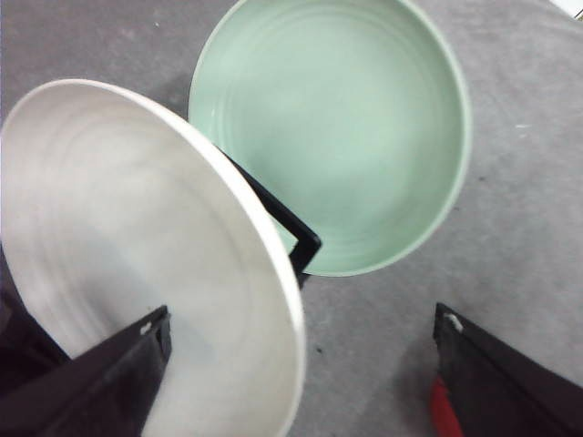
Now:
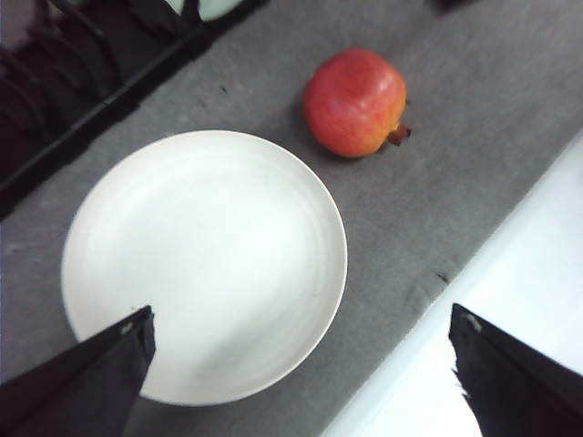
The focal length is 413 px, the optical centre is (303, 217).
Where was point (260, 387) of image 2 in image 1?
out of view
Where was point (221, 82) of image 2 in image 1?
[315, 337]
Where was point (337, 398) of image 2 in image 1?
out of view
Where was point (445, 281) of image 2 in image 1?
out of view
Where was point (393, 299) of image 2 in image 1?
out of view
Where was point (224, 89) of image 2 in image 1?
[319, 348]
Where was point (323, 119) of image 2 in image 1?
out of view
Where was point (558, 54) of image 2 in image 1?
out of view
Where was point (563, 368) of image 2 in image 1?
on the gripper
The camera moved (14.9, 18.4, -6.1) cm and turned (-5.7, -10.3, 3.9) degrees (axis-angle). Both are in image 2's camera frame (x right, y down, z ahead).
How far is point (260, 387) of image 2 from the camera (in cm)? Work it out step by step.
Same point in image 1: out of view, so can't triangulate
Estimated depth ≈ 27.2 cm
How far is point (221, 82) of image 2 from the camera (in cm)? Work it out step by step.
Same point in image 1: (315, 337)
Lens distortion: small
Without the rotation = (315, 337) rotated by (5.7, 10.3, -3.9) degrees = (396, 292)
Disparity in y = 292 − 82 = 210 px
Pixels from centre = 292 − 217 = 75 px
Depth = (focal length × move down − pixels from centre × move ahead) ÷ disparity = (413 × 18.4 − 75 × (-6.1)) ÷ 210 = (7599.2 − (-457.5)) ÷ 210 = 8056.7 ÷ 210 = 38.4 cm
